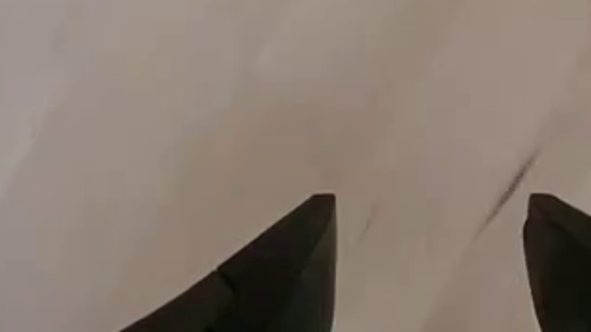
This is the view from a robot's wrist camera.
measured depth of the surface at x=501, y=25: 8.3 in
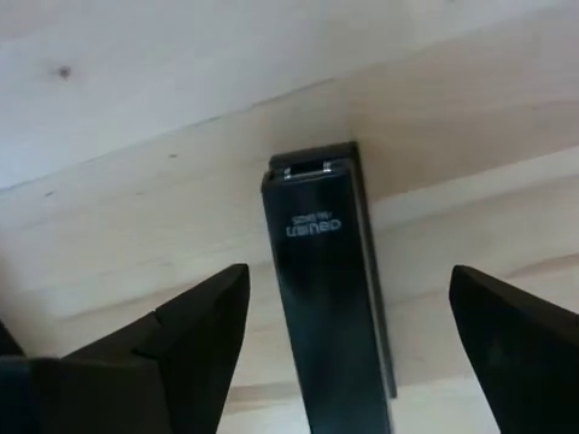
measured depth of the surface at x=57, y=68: 5.9 in
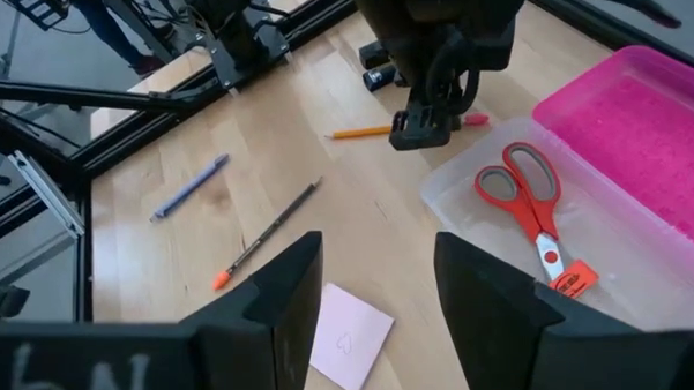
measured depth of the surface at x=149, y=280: 18.9 in
